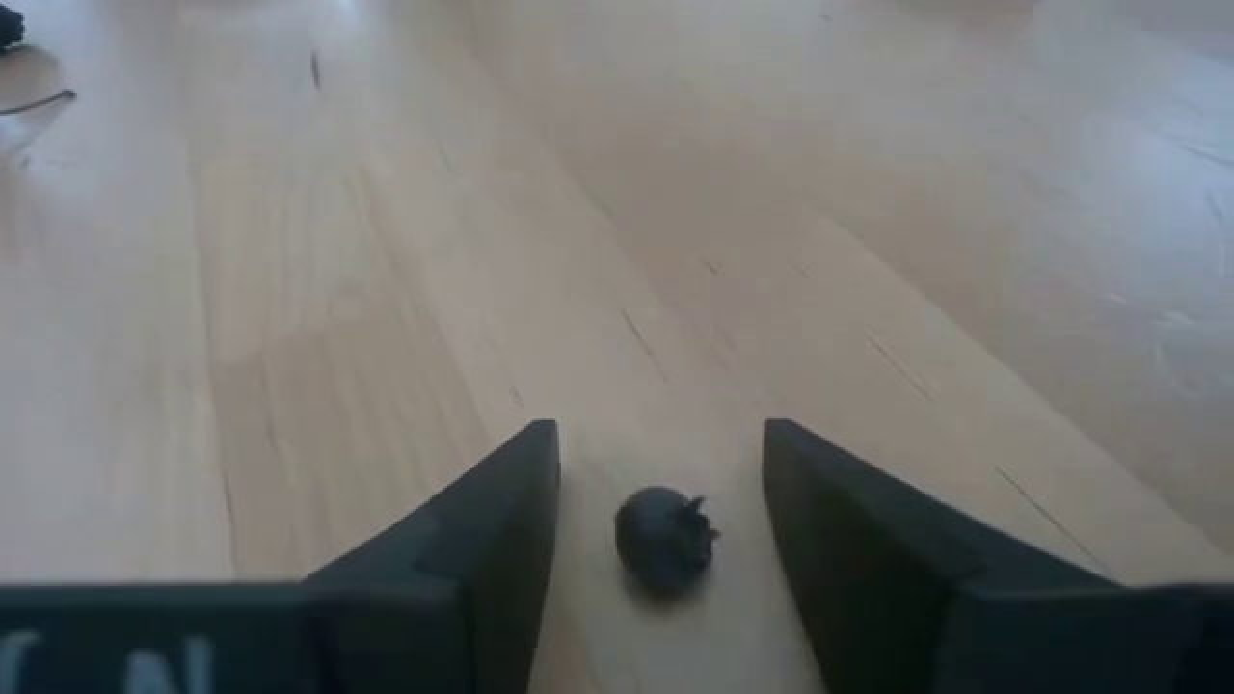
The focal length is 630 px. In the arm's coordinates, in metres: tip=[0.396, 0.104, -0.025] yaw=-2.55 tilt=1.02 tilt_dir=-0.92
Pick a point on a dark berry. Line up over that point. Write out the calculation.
Dark berry: pixel (664, 536)
Going straight down, the gripper lands at: (677, 454)
Error right in the image ≈ -0.003 m
Error up in the image ≈ -0.017 m
Image right, in the arm's axes = (cos(yaw), sin(yaw)) = (cos(-2.55), sin(-2.55)) = (-0.830, -0.558)
Image up, in the arm's axes = (-sin(yaw), cos(yaw)) = (0.558, -0.830)
Move = error right * image right + error up * image up = -0.003 * (-0.830, -0.558) + (-0.017) * (0.558, -0.830) = (-0.007, 0.016) m
Goal = tip + move = (0.396, 0.104) + (-0.007, 0.016) = (0.389, 0.120) m
Length of the move = sqrt((-0.007)^2 + 0.016^2) = 0.017 m
Lined up before the move (within 0.02 m)? 0.017 < 0.02, so yes
